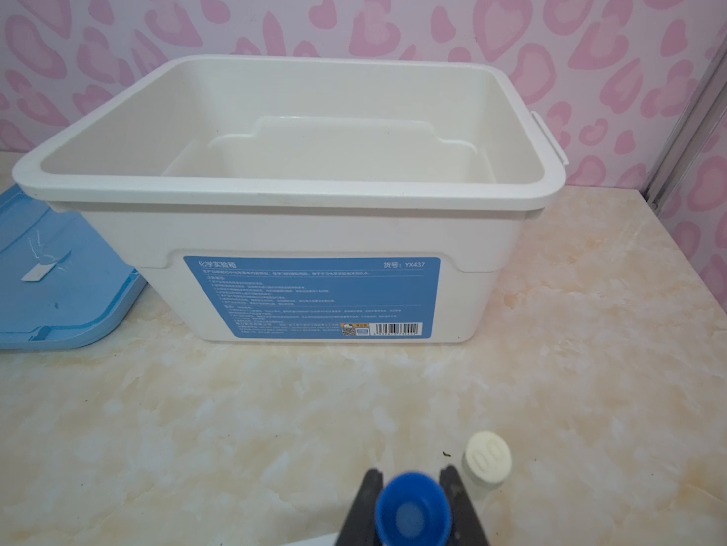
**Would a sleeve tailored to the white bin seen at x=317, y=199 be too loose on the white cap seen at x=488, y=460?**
yes

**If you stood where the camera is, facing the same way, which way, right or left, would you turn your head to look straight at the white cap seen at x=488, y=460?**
right

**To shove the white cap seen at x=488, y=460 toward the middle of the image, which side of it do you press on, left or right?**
right

